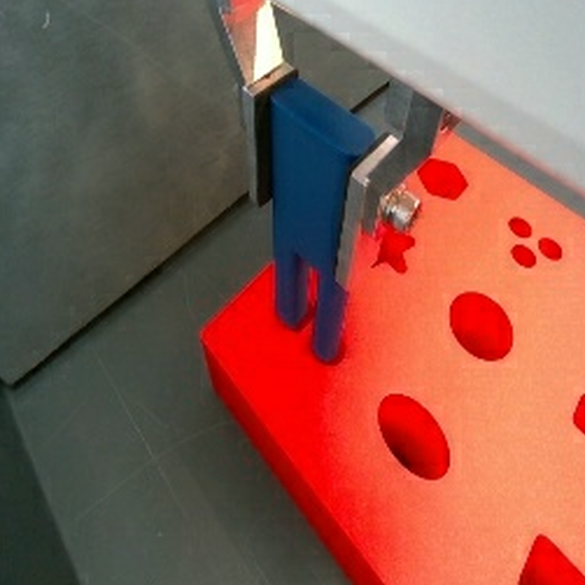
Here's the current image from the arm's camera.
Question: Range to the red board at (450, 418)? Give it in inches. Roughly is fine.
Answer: 7in

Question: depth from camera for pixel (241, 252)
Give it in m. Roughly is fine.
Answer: 0.29m

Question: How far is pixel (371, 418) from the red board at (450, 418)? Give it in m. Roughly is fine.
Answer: 0.04m

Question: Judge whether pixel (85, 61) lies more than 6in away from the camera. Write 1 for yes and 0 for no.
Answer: 1

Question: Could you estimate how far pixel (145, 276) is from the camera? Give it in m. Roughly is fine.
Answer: 0.28m

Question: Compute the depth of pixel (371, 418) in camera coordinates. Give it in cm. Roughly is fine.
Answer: 18cm

